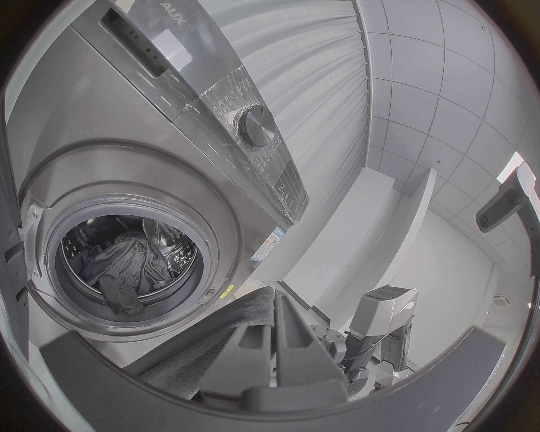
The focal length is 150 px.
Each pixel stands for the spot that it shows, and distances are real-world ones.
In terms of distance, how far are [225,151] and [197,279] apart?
278mm

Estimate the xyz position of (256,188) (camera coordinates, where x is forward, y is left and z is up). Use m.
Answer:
(0.254, 0.021, 0.047)

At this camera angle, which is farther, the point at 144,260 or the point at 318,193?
the point at 318,193

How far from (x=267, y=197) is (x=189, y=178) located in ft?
0.494

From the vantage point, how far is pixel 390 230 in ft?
6.834

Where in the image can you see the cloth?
(225,332)

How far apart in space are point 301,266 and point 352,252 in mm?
903

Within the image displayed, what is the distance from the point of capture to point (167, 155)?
14.0 centimetres

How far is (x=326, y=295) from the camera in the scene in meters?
2.166

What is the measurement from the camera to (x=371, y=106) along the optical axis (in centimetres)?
145.9

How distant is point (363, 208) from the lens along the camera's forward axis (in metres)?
2.360

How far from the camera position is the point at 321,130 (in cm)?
114.6

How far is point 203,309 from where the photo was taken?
345 millimetres

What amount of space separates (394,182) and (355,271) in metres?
1.878

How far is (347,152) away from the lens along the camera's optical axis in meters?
1.739

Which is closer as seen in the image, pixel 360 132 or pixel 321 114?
pixel 321 114

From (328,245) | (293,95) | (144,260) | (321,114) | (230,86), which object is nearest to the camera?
(230,86)

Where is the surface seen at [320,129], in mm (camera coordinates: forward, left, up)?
(1124, -449, 753)
